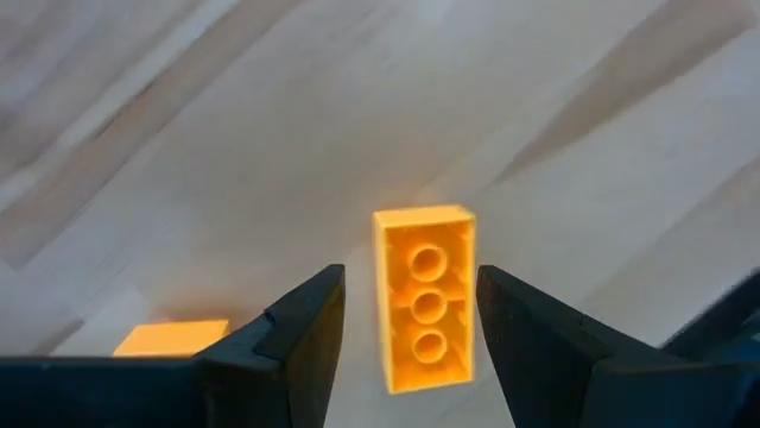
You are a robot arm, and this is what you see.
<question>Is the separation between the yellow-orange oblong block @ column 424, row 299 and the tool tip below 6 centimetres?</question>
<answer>yep</answer>
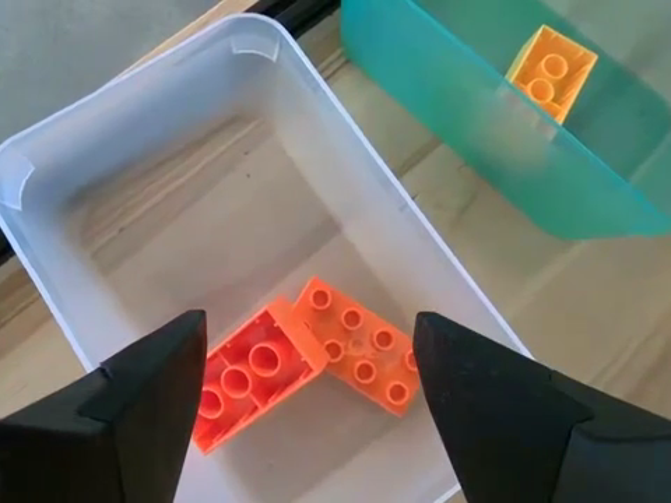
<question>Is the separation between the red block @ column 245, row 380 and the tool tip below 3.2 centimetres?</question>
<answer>nope</answer>
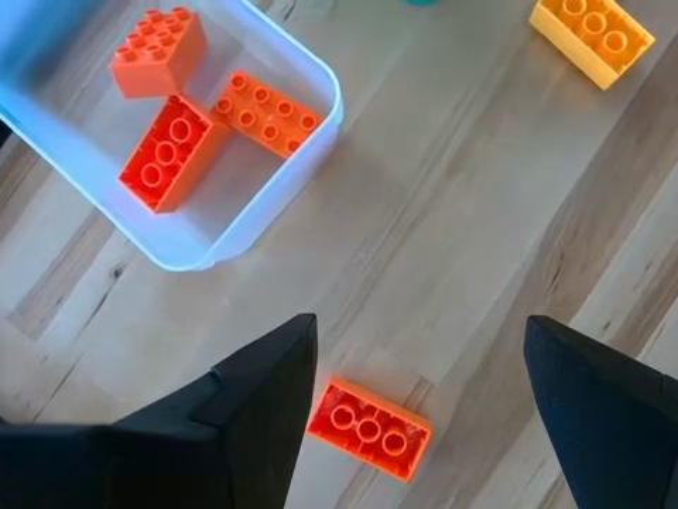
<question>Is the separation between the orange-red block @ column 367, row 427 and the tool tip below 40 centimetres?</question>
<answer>yep</answer>
